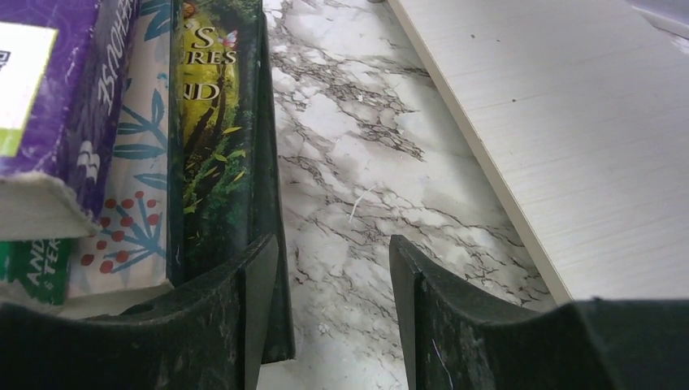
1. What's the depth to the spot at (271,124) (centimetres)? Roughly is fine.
18cm
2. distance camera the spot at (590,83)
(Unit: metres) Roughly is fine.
0.26m
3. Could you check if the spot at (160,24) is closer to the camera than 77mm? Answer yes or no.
no
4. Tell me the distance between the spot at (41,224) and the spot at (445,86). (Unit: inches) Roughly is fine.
10in
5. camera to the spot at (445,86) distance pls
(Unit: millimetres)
269mm
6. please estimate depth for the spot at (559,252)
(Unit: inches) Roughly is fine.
8in
